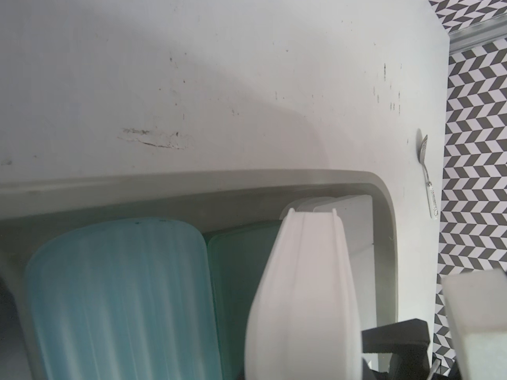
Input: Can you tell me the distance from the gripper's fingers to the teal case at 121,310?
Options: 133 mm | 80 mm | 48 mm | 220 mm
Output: 80 mm
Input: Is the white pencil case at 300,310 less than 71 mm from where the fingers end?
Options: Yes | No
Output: Yes
